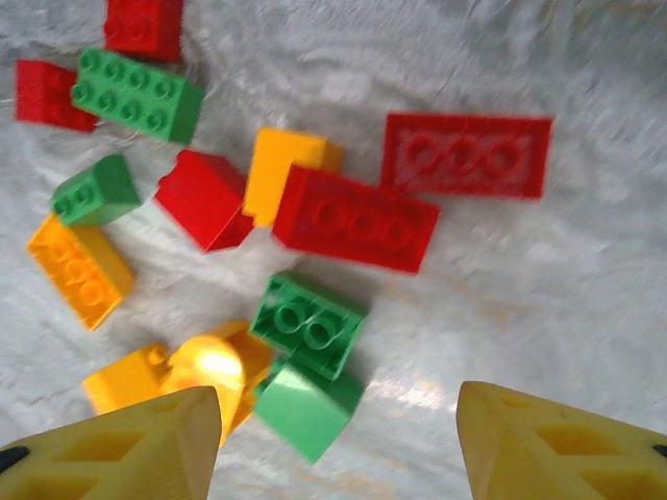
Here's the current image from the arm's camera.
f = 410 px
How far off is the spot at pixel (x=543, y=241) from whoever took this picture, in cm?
17.7

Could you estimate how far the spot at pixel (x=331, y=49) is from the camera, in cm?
19.5

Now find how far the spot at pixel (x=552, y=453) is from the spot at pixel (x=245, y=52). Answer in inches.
8.3

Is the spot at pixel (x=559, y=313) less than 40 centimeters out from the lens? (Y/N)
Y.

